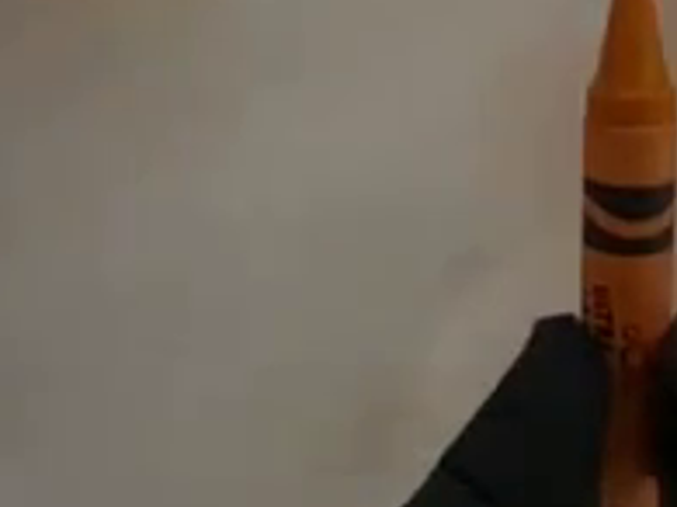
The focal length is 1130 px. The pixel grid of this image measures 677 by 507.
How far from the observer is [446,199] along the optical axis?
19.5 centimetres

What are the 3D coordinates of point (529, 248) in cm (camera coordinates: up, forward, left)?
(0.1, 21.1, -3.6)

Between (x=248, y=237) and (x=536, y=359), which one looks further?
(x=248, y=237)

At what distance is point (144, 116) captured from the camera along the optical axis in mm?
157

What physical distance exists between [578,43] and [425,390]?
0.073m

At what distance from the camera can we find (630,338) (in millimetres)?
90

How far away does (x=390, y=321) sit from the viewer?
0.190m

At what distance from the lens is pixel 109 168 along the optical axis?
155mm

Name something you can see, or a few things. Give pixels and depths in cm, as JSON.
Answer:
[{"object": "orange crayon", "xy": [626, 192], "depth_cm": 8.6}]

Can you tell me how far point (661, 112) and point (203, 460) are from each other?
105 millimetres

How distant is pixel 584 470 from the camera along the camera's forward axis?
0.070 m

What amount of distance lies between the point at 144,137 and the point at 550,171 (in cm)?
8.6

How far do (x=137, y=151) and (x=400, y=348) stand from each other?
0.060 metres

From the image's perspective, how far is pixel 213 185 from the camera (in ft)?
0.543

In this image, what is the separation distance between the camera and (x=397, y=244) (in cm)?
18.9

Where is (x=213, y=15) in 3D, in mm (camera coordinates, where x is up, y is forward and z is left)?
(34, 161, 17)
